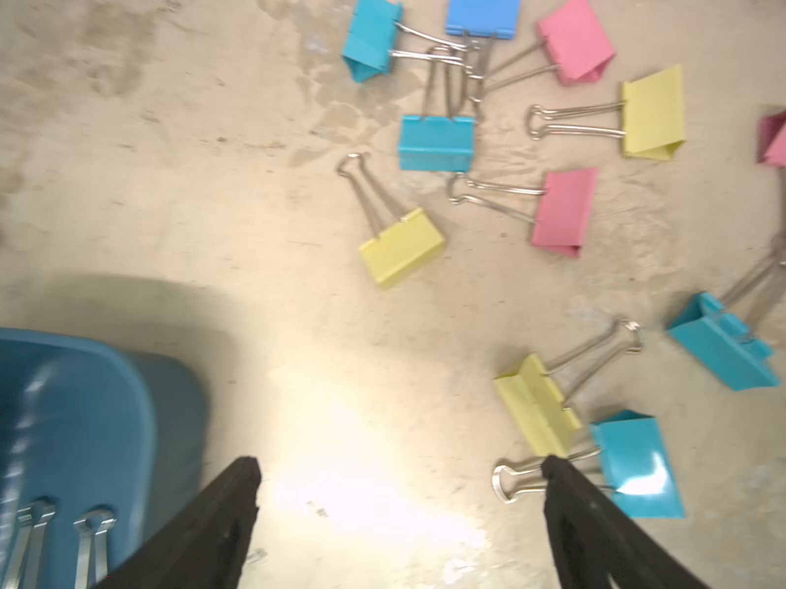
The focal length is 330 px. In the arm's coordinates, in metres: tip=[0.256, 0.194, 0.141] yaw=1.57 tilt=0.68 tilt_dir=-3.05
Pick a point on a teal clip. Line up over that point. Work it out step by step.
Teal clip: pixel (641, 464)
Spot straight below the gripper: (415, 416)
Error right in the picture: about 0.130 m
Error up in the picture: about -0.020 m
Picture right, in the arm's axes = (cos(yaw), sin(yaw)) = (cos(1.57), sin(1.57)) = (0.001, 1.000)
Picture up, in the arm's axes = (-sin(yaw), cos(yaw)) = (-1.000, 0.001)
Move = error right * picture right + error up * picture up = 0.130 * (0.001, 1.000) + (-0.020) * (-1.000, 0.001) = (0.020, 0.130) m
New position = tip + move = (0.256, 0.194) + (0.020, 0.130) = (0.276, 0.324) m
Distance to move = sqrt(0.020^2 + 0.130^2) = 0.132 m
Already lined up (within 0.02 m)? 0.132 >= 0.02, so no
